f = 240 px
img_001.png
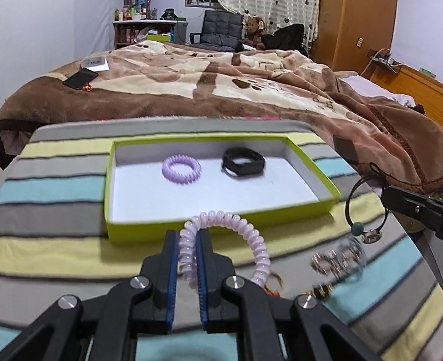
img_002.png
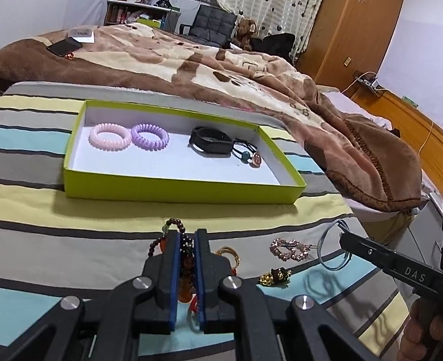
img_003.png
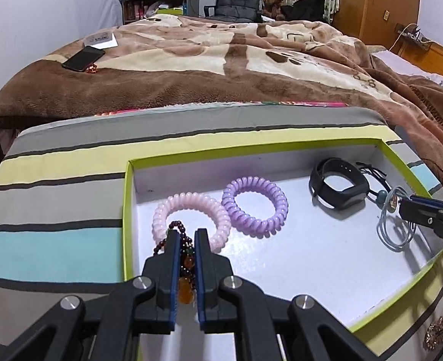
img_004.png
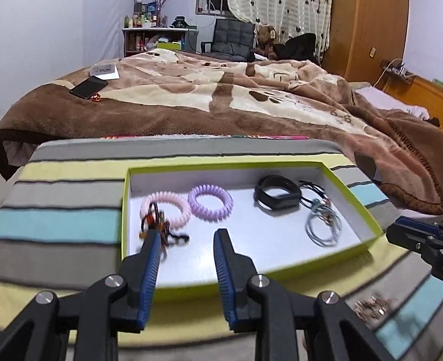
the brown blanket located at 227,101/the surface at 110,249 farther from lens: brown blanket located at 227,101
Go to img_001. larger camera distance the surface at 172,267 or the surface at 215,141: surface at 215,141
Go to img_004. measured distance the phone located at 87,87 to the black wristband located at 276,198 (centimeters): 73.9
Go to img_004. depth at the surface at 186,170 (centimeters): 27.7
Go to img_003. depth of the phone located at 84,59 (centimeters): 55.1
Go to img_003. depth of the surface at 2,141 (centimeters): 49.7
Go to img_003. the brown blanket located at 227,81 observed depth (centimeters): 51.1
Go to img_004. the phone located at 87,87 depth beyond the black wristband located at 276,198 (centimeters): 39.8
